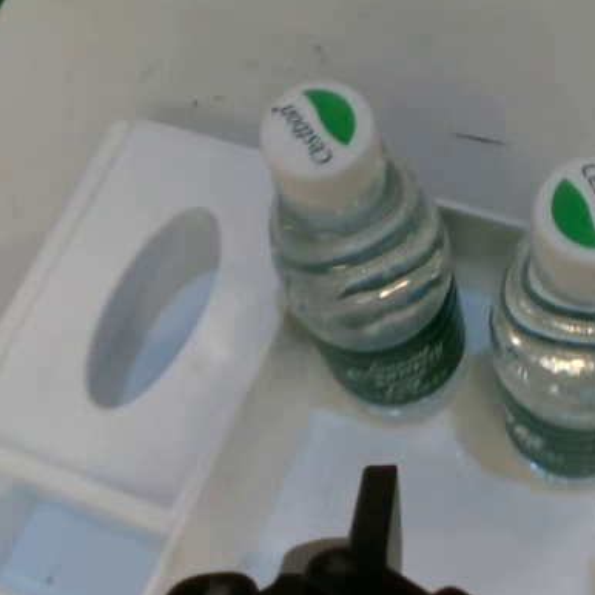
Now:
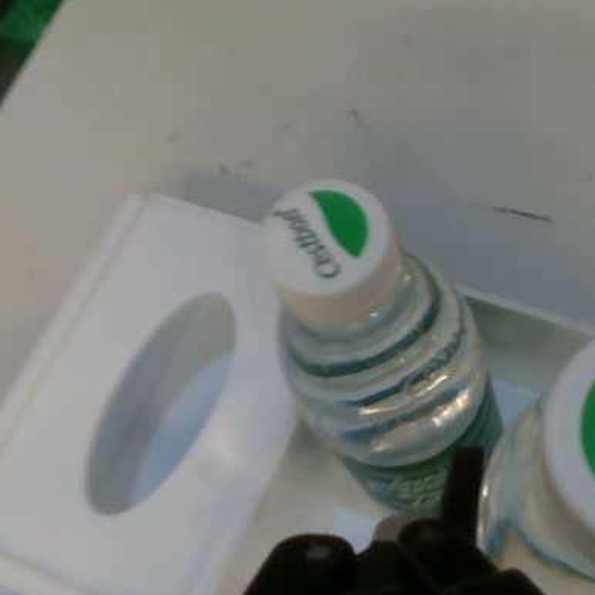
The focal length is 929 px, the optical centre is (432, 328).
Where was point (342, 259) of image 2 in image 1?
[334, 147]
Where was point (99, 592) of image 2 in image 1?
[104, 475]
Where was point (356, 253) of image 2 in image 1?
[346, 142]
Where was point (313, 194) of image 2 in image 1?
[306, 93]
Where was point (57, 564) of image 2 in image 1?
[64, 452]
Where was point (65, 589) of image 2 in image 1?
[72, 473]
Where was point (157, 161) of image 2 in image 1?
[131, 95]
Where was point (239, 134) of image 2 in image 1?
[209, 70]
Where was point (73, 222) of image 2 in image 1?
[50, 154]
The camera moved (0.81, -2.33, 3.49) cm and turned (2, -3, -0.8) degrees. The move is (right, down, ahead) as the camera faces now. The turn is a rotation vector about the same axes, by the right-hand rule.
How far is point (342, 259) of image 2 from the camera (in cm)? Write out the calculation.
Match in image 1: (334, 147)
Lens distortion: small
Without the rotation = (334, 147) rotated by (-2, 3, 0.8) degrees = (386, 180)
Parallax in y = 180 − 259 = -79 px
Pixels from centre = 180 − 328 = -148 px
Depth = (focal length × move down − pixels from centre × move ahead) ÷ parallax = (929 × (-2.33) − (-148) × 3.49) ÷ (-79) = (-2164.57 − (-516.52)) ÷ (-79) = -1648.05 ÷ (-79) = 20.9 cm
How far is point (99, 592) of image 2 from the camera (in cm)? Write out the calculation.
Match in image 1: (104, 475)
Lens distortion: small
Without the rotation = (104, 475) rotated by (-2, 3, 0.8) degrees = (154, 501)
Parallax in y = 501 − 592 = -91 px
Pixels from centre = 501 − 328 = 173 px
Depth = (focal length × move down − pixels from centre × move ahead) ÷ parallax = (929 × (-2.33) − 173 × 3.49) ÷ (-91) = (-2164.57 − 603.77) ÷ (-91) = -2768.34 ÷ (-91) = 30.4 cm
